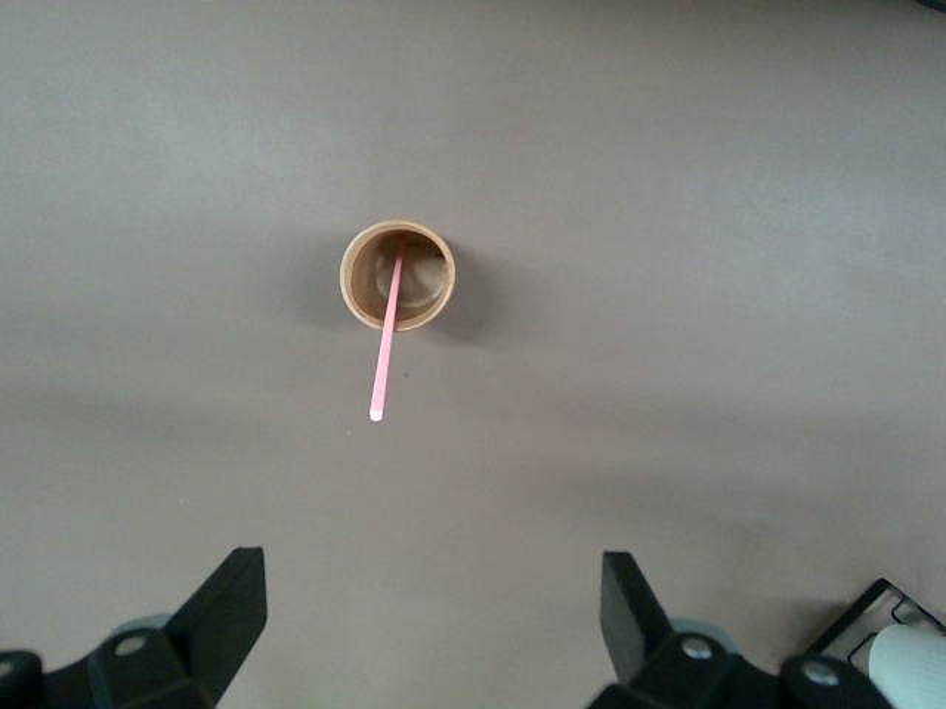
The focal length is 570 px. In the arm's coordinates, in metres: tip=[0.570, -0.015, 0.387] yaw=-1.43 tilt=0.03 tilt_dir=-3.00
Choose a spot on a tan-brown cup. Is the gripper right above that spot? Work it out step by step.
Tan-brown cup: at (424, 282)
Where the gripper would land: (461, 357)
Offset right in the image ≈ -0.032 m
Offset up in the image ≈ 0.072 m
Image right, in the arm's axes = (cos(yaw), sin(yaw)) = (cos(-1.43), sin(-1.43)) = (0.140, -0.990)
Image up, in the arm's axes = (-sin(yaw), cos(yaw)) = (0.990, 0.140)
Move = offset right · image right + offset up · image up = -0.032 · (0.140, -0.990) + 0.072 · (0.990, 0.140) = (0.067, 0.042) m
Target = tip + move = (0.570, -0.015) + (0.067, 0.042) = (0.637, 0.027) m
Length of the move = √(0.067² + 0.042²) = 0.079 m
Lined up (within 0.02 m)? 0.079 ≥ 0.02, so no
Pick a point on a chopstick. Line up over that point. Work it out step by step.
Chopstick: at (383, 356)
Where the gripper would land: (461, 357)
Offset right in the image ≈ -0.049 m
Offset up in the image ≈ 0.027 m
Image right, in the arm's axes = (cos(yaw), sin(yaw)) = (cos(-1.43), sin(-1.43)) = (0.140, -0.990)
Image up, in the arm's axes = (-sin(yaw), cos(yaw)) = (0.990, 0.140)
Move = offset right · image right + offset up · image up = -0.049 · (0.140, -0.990) + 0.027 · (0.990, 0.140) = (0.020, 0.052) m
Target = tip + move = (0.570, -0.015) + (0.020, 0.052) = (0.590, 0.037) m
Length of the move = √(0.020² + 0.052²) = 0.056 m
Lined up before moving (within 0.02 m)? 0.056 ≥ 0.02, so no
